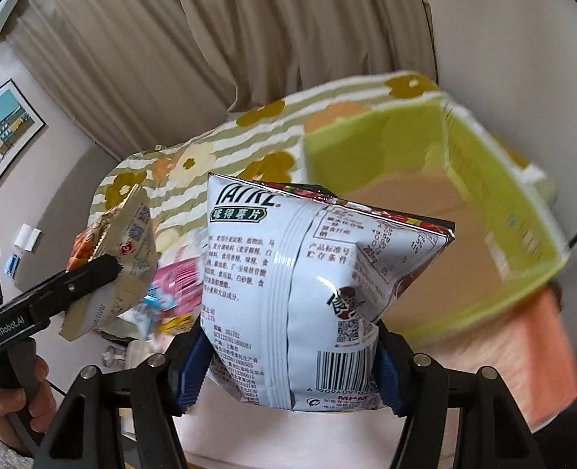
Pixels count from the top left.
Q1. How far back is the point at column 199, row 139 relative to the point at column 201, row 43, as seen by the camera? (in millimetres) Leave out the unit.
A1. 366

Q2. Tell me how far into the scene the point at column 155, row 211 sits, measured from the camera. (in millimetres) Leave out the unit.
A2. 1029

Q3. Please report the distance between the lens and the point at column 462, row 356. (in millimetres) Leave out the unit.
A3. 222

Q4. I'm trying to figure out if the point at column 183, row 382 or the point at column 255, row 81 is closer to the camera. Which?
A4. point at column 183, row 382

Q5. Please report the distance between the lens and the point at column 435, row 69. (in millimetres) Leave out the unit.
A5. 956

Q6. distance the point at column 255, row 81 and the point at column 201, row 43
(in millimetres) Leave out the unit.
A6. 387

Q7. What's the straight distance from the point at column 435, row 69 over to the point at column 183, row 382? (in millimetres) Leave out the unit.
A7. 1553

